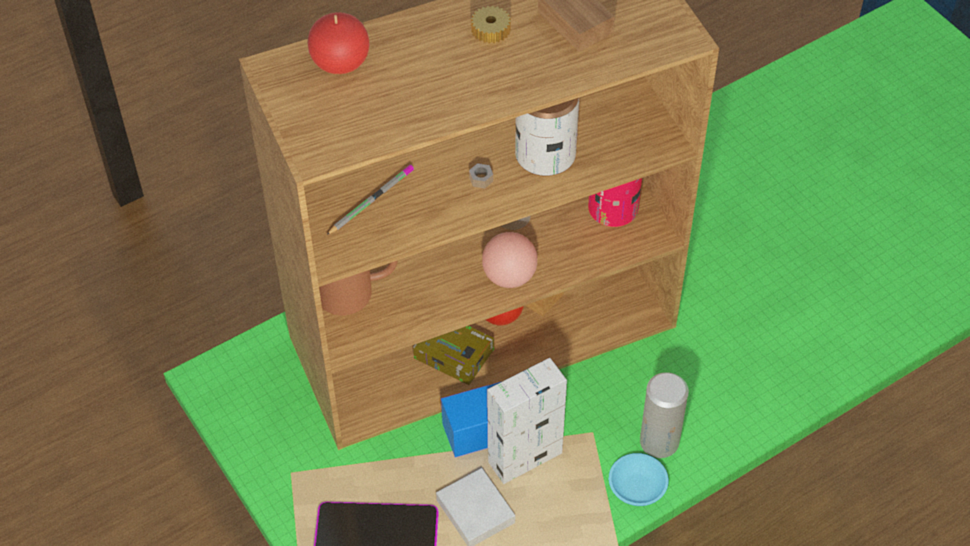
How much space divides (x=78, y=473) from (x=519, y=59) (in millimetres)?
1714

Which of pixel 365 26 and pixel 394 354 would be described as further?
pixel 394 354

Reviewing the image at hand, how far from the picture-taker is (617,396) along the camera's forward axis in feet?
7.208

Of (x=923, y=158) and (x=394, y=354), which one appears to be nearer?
(x=394, y=354)

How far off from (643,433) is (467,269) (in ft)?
1.040

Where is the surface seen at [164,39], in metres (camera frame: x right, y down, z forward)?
(-0.777, -0.566, 3.888)

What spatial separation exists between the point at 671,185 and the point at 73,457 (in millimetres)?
1604

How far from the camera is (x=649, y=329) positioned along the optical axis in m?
2.255

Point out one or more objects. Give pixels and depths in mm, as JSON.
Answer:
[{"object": "bowl", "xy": [638, 479], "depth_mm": 2114}, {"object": "gear", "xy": [490, 24], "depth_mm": 1826}]

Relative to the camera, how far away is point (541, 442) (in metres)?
2.085

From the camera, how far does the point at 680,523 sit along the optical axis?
3.092m

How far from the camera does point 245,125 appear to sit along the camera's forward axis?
3717mm

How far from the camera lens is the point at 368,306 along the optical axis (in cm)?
205.8

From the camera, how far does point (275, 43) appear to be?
12.716ft

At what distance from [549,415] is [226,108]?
192.5 centimetres

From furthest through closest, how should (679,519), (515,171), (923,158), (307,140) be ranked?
(679,519) > (923,158) > (515,171) > (307,140)

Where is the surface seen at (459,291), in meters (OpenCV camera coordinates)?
(-0.033, 0.024, 2.071)

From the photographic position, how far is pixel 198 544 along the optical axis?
3072mm
